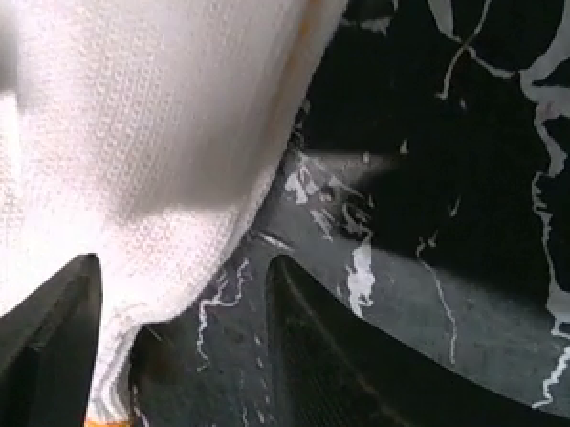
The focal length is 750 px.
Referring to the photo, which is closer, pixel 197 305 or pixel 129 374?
pixel 197 305

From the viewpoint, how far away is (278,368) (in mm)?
130

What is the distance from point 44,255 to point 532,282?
0.369 feet

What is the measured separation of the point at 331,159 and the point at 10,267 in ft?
0.310

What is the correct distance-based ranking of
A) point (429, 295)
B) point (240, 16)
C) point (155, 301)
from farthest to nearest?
point (155, 301) → point (429, 295) → point (240, 16)

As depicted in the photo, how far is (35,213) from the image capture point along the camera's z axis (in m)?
0.177

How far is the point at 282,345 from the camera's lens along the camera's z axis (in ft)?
0.400

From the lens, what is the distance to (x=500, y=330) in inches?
5.88

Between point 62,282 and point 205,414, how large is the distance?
0.369 feet

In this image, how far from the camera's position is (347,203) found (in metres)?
0.153

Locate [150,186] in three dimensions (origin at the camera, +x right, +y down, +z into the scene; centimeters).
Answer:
(-2.9, -0.6, 15.7)

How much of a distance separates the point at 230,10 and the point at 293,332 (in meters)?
0.057

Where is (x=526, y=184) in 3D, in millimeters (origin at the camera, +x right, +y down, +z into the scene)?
(40, -5, 131)

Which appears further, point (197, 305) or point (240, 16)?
point (197, 305)

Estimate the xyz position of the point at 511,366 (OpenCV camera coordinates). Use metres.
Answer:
(0.043, 0.029, 0.152)

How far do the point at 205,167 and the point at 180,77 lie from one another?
0.020m

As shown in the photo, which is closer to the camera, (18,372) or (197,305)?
(18,372)

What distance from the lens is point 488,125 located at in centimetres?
12.8

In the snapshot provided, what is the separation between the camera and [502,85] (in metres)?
0.123

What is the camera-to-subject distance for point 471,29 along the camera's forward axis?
0.397 ft

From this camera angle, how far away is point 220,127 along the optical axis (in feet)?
0.474

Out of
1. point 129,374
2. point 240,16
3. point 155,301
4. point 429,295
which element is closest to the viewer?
point 240,16
